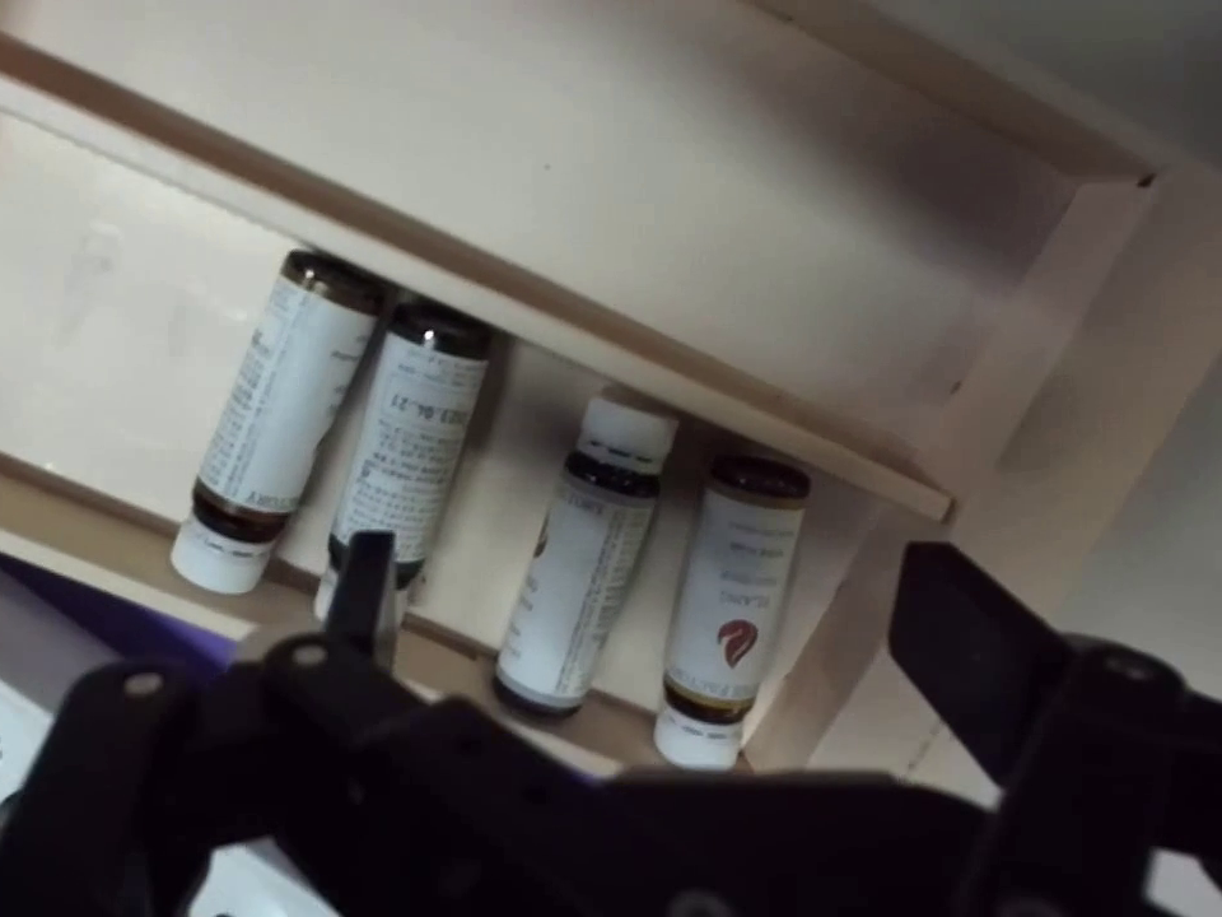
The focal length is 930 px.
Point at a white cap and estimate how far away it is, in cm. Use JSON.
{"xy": [219, 562], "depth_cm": 21.7}
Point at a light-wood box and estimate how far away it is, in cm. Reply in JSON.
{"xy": [768, 214], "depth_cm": 22.0}
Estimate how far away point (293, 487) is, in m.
0.217
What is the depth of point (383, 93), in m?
0.207
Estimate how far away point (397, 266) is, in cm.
19.7
